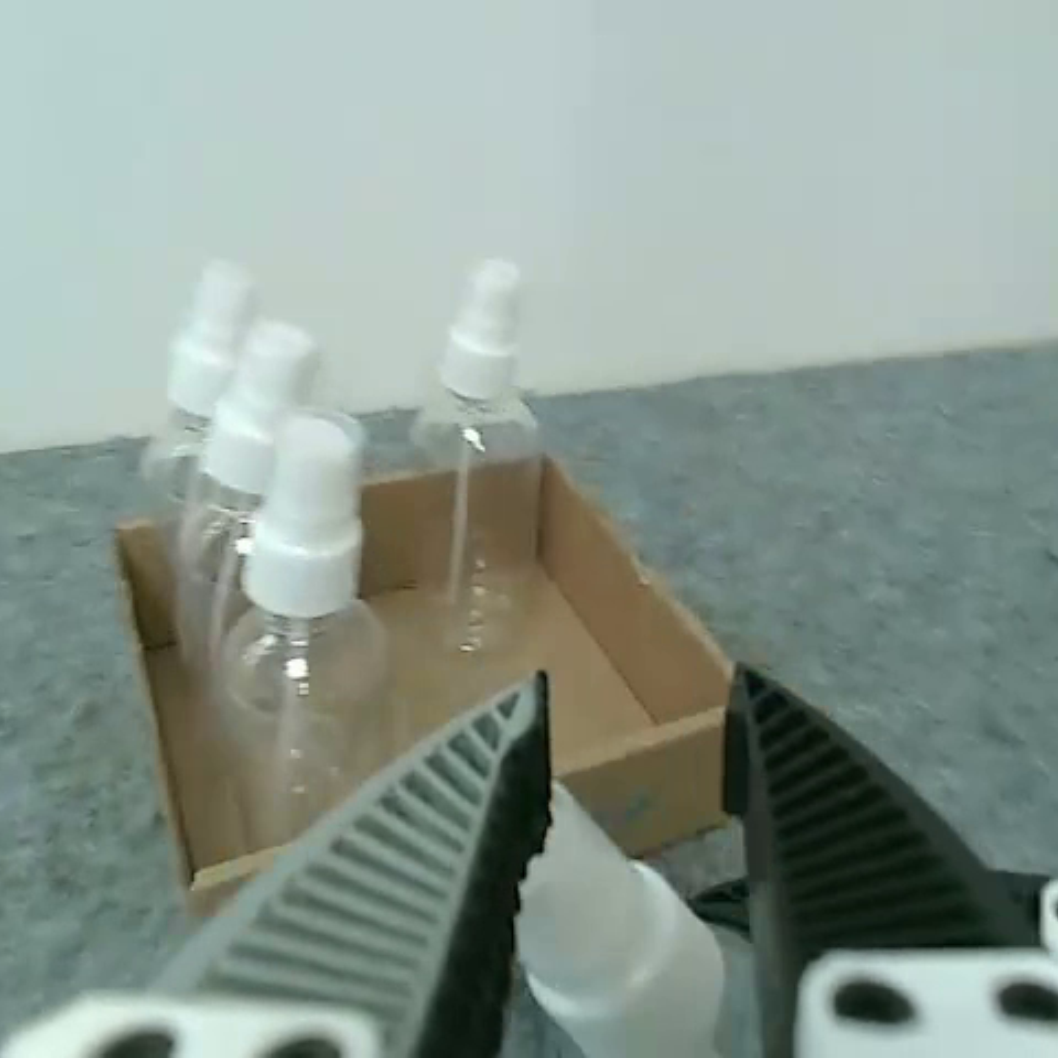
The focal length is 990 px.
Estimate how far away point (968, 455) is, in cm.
58.0
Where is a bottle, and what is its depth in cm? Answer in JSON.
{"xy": [300, 677], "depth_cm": 22.9}
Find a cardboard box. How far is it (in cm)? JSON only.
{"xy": [640, 677], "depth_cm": 37.7}
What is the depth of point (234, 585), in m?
0.281
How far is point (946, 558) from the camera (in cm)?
48.7
